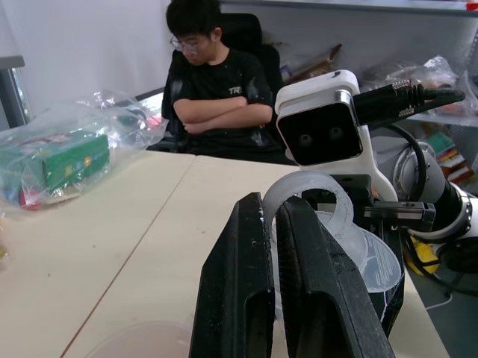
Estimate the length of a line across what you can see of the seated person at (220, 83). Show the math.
Physical size ≈ 35.7 cm
Endpoints: (171, 98), (263, 72)
Apparent size = sqrt((263 - 171)^2 + (98 - 72)^2) = 96 px
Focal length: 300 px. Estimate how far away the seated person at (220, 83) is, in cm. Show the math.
Depth = focal length * physical size / apparent size = 300 * 35.7 / 96 = 111.6 cm
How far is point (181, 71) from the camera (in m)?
1.08
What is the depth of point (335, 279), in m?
0.06
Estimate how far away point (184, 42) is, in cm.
95.6
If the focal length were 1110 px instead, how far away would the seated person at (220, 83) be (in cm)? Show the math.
Depth = focal length * physical size / apparent size = 1110 * 35.7 / 96 = 412.8 cm
